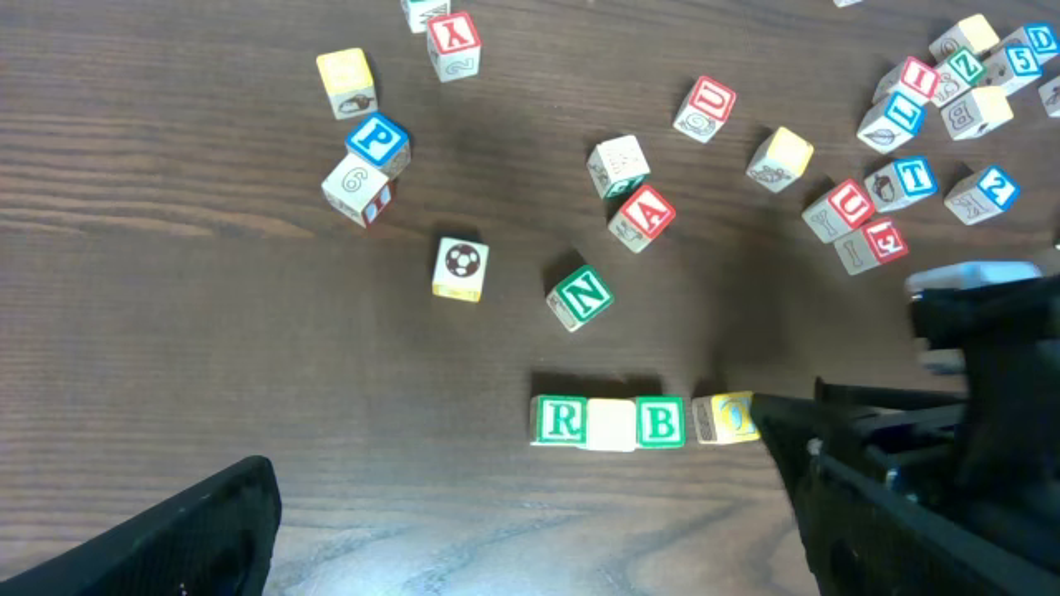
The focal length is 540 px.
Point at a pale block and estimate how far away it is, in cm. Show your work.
Pixel: (454, 43)
Endpoints: (430, 52), (478, 41)
Size in pixels = √((478 - 430)² + (52 - 41)²) = 49 px
True size ≈ 3.4 cm
Depth = focal length × true size / size in pixels = 540 × 3.4 / 49 = 37.5 cm
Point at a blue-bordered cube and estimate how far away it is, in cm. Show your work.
Pixel: (376, 141)
Endpoints: (357, 126), (406, 163)
Size in pixels = √((406 - 357)² + (163 - 126)²) = 61 px
True size ≈ 3.7 cm
Depth = focal length × true size / size in pixels = 540 × 3.7 / 61 = 32.8 cm
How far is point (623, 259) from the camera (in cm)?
38.0
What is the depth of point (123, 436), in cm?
30.4
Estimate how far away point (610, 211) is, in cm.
38.7
